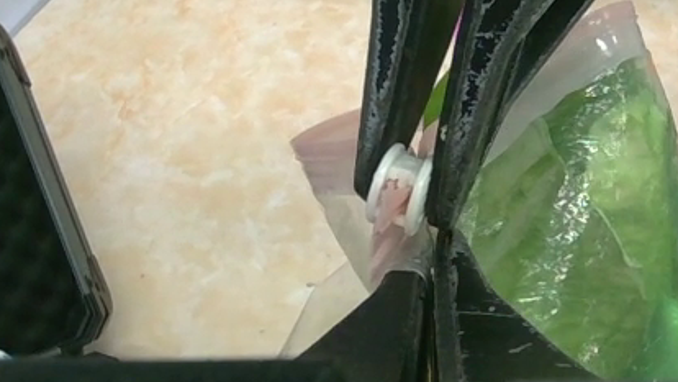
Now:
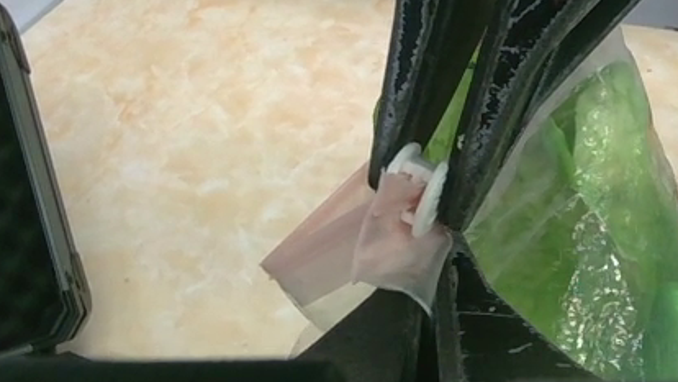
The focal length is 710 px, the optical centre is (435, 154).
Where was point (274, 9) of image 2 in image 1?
out of view
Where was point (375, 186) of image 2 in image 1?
moved
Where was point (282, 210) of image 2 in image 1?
[286, 197]
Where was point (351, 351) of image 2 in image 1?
on the gripper
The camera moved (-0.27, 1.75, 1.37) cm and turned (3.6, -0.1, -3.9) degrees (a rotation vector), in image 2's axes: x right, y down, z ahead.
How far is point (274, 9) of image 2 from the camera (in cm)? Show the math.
Same point in image 1: out of view, so can't triangulate
Depth ≈ 72.6 cm
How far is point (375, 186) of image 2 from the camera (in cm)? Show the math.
Same point in image 1: it moved, so can't triangulate
Depth ≈ 13.0 cm
